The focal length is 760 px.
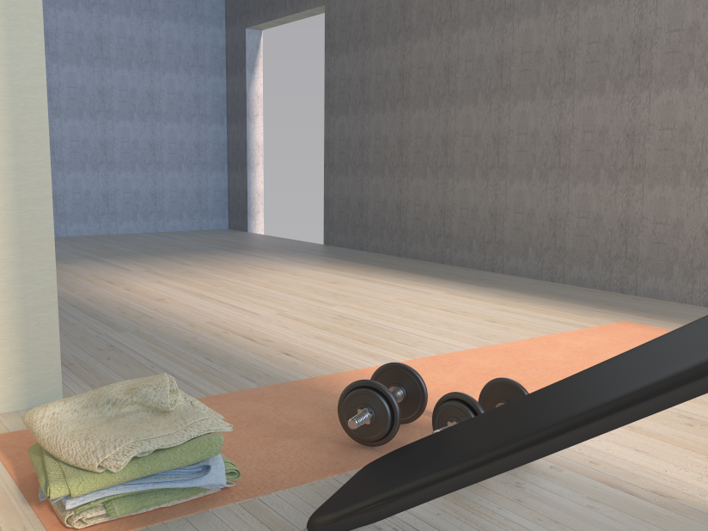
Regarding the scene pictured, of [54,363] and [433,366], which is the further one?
[433,366]

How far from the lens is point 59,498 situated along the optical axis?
1.49 meters

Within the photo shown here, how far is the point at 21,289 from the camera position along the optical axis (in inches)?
85.4

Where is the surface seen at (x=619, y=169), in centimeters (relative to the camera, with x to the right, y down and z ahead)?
(149, -54, 435)

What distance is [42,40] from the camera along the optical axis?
2.13m

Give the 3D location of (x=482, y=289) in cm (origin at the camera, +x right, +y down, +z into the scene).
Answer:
(75, 14, 449)

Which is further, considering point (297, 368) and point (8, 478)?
point (297, 368)

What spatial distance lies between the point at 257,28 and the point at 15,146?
5.99 m

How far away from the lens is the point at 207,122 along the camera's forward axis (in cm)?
807

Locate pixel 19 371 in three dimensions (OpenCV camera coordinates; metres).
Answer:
(-0.98, 0.31, 2.19)

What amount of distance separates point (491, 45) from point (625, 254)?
167cm

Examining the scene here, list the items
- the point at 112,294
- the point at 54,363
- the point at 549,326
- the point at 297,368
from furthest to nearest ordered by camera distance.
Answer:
the point at 112,294 → the point at 549,326 → the point at 297,368 → the point at 54,363

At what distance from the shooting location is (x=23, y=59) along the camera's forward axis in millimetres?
2108

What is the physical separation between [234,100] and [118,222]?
5.80 ft

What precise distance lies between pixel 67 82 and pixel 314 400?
5.92m

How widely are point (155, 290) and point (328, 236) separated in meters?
2.67

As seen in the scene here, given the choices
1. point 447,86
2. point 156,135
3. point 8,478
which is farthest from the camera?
point 156,135

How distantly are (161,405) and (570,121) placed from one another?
358 cm

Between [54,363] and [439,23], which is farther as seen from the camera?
[439,23]

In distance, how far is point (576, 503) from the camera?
5.42 ft

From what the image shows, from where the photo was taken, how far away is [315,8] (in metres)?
6.71

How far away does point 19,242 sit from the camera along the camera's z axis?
2.15m

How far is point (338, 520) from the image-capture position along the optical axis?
1241 millimetres
